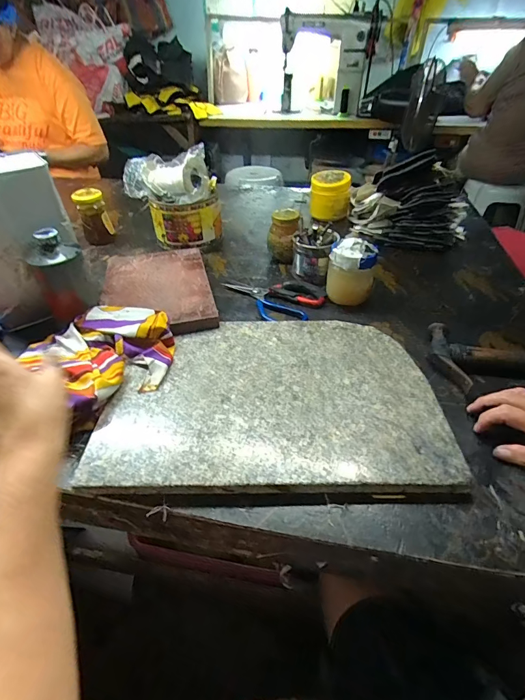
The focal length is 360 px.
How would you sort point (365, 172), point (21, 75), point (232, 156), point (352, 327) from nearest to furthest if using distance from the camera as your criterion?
point (352, 327) → point (21, 75) → point (365, 172) → point (232, 156)

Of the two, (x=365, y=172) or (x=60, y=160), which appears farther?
(x=365, y=172)

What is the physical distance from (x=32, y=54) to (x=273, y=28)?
1278 millimetres

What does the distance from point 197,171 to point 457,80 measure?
174.2cm

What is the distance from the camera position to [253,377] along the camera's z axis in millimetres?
473

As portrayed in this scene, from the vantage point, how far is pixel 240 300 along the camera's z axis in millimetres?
641

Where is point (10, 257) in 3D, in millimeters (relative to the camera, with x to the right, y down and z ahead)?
(-369, -136, 532)

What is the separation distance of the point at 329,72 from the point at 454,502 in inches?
93.63

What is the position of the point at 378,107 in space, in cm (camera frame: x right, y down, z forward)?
(52.8, -110.8, 165.9)

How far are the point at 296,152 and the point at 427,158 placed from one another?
1.68 m

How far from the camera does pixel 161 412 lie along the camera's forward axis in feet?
1.42

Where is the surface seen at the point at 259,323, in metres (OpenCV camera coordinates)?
(-0.005, -0.041, 0.559)

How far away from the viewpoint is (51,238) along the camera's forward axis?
504mm

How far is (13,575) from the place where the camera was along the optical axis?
0.23 metres

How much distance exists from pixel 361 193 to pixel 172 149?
1.76 meters

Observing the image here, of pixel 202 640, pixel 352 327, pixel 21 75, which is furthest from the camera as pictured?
pixel 21 75

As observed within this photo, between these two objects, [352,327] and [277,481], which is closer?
[277,481]

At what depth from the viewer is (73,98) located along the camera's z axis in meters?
1.28

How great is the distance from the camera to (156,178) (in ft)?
2.40

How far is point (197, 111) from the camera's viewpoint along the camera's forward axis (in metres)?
2.00

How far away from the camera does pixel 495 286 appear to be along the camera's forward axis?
654 millimetres

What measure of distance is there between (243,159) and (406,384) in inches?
85.66

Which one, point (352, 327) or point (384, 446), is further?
point (352, 327)
